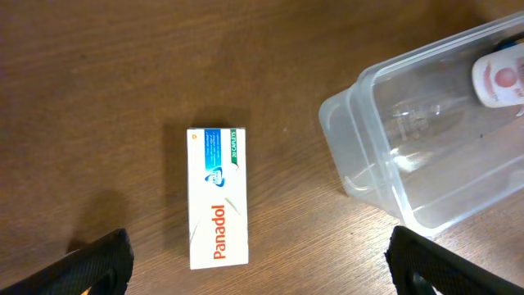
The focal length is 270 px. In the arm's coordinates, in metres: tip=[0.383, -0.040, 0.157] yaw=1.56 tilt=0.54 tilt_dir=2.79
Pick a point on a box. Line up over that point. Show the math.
Box: at (217, 196)
Spot straight below the gripper: (228, 194)
Offset right in the picture: about -0.010 m
Offset up in the picture: about -0.001 m
Picture right, in the arm's axes = (cos(yaw), sin(yaw)) = (cos(1.56), sin(1.56)) = (0.011, 1.000)
Picture up, in the arm's axes = (-sin(yaw), cos(yaw)) = (-1.000, 0.011)
Move = offset right * picture right + offset up * picture up = -0.010 * (0.011, 1.000) + (-0.001) * (-1.000, 0.011) = (0.001, -0.010) m
New position = tip + move = (0.383, -0.040) + (0.001, -0.010) = (0.384, -0.050) m
Length of the move = sqrt(0.001^2 + (-0.010)^2) = 0.010 m
Already lined up (within 0.02 m)? 0.010 < 0.02, so yes
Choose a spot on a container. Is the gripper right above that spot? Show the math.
Container: at (426, 147)
Spot straight below the gripper: (228, 194)
Offset right in the picture: about 0.234 m
Offset up in the picture: about 0.048 m
Picture right, in the arm's axes = (cos(yaw), sin(yaw)) = (cos(1.56), sin(1.56)) = (0.011, 1.000)
Picture up, in the arm's axes = (-sin(yaw), cos(yaw)) = (-1.000, 0.011)
Move = offset right * picture right + offset up * picture up = 0.234 * (0.011, 1.000) + 0.048 * (-1.000, 0.011) = (-0.045, 0.235) m
New position = tip + move = (0.383, -0.040) + (-0.045, 0.235) = (0.338, 0.195) m
Length of the move = sqrt((-0.045)^2 + 0.235^2) = 0.239 m
Lined up (within 0.02 m)? 0.239 >= 0.02, so no
